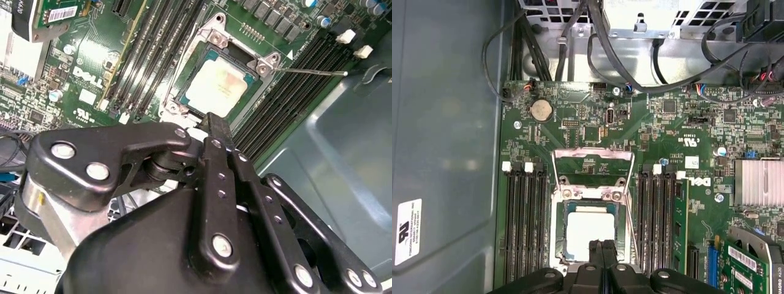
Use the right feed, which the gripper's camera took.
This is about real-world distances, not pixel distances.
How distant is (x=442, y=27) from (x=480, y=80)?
0.053 meters

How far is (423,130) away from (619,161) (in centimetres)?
15.7

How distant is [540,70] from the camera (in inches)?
9.73

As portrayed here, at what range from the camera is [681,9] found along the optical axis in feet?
0.714

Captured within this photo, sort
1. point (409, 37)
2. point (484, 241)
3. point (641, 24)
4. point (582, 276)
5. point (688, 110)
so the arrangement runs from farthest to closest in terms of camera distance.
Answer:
point (688, 110)
point (484, 241)
point (641, 24)
point (409, 37)
point (582, 276)

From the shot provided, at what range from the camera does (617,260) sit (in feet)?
0.407

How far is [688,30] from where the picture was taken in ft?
0.820

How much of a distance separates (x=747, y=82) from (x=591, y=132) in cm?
15.6

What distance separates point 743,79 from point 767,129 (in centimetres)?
5.3

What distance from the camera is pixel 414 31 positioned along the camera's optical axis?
4.91 inches

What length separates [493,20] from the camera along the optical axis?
8.54 inches

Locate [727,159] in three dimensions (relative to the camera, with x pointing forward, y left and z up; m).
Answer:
(0.226, -0.131, -0.009)

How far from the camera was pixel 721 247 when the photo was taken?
210mm

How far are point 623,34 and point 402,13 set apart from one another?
12.3cm

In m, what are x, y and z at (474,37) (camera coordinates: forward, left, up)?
(0.185, 0.086, 0.086)

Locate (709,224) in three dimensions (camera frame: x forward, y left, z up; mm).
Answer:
(228, -116, -71)

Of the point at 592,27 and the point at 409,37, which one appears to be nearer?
the point at 409,37

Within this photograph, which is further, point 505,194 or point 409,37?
point 505,194

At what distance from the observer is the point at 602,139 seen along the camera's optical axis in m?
0.234

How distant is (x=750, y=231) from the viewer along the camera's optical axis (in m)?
0.183

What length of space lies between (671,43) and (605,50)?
11.2cm

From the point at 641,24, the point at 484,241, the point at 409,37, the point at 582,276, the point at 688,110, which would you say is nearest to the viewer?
the point at 582,276

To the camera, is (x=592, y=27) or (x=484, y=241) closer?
(x=484, y=241)
